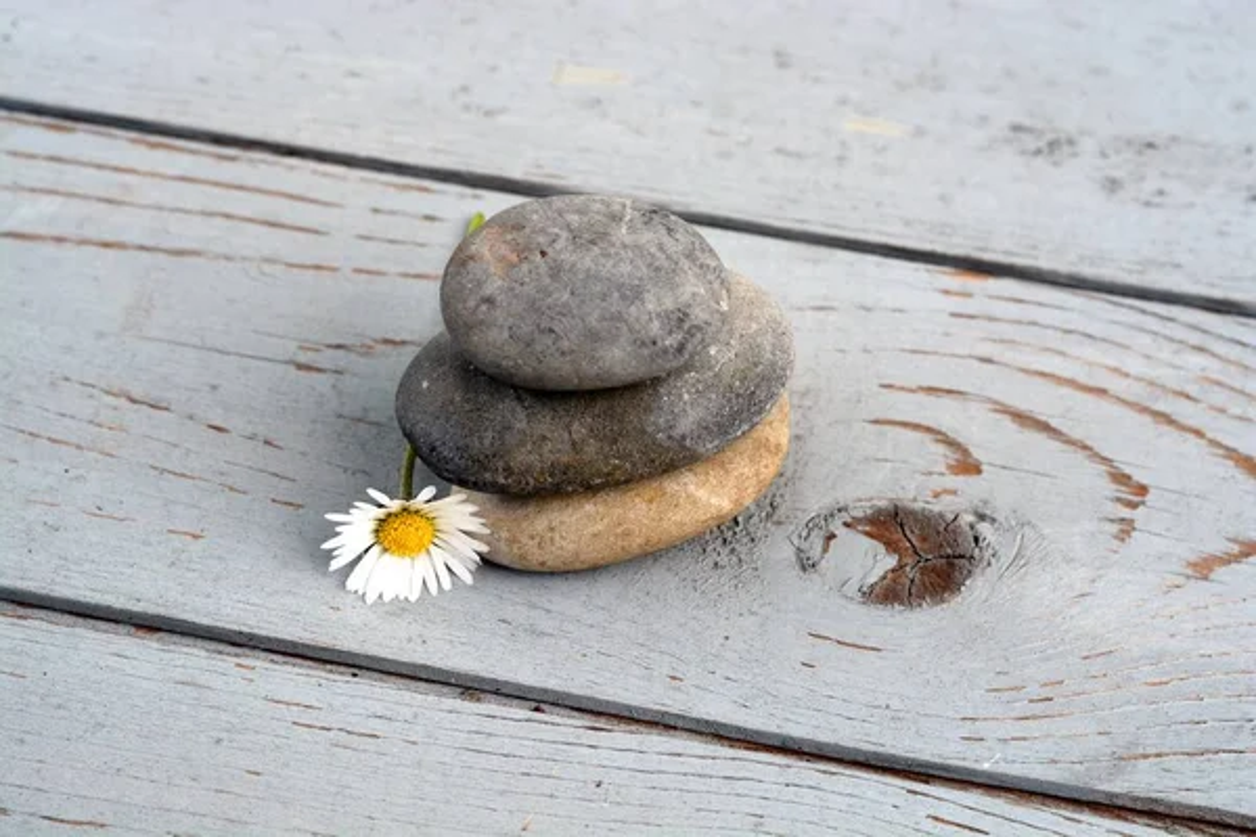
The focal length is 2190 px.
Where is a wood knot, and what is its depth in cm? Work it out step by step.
Position in the image: (899, 553)
Edges: (792, 540), (984, 557)
Apparent span = √((984 − 792)² + (557 − 540)²) = 193 px
Physical span ≈ 2.7 cm
Depth = focal length × physical span ÷ apparent span = 2190 × 2.7 ÷ 193 = 30.6 cm
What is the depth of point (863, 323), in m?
0.33
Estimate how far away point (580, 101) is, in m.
0.37
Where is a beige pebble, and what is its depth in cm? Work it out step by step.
Position in the image: (635, 509)
Edges: (488, 555), (781, 463)
Apparent span = √((781 − 488)² + (555 − 463)²) = 307 px
Physical span ≈ 4.1 cm
Depth = focal length × physical span ÷ apparent span = 2190 × 4.1 ÷ 307 = 29.2 cm
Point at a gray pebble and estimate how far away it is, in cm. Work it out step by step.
Position in the image: (595, 421)
Edges: (411, 442), (788, 375)
Apparent span = √((788 − 411)² + (442 − 375)²) = 383 px
Physical span ≈ 5.0 cm
Depth = focal length × physical span ÷ apparent span = 2190 × 5.0 ÷ 383 = 28.6 cm
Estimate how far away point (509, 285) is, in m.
0.28
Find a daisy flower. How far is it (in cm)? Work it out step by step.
Position in the image: (407, 545)
Edges: (323, 547), (486, 530)
Apparent span = √((486 − 323)² + (547 − 530)²) = 164 px
Physical span ≈ 2.2 cm
Depth = focal length × physical span ÷ apparent span = 2190 × 2.2 ÷ 164 = 29.4 cm
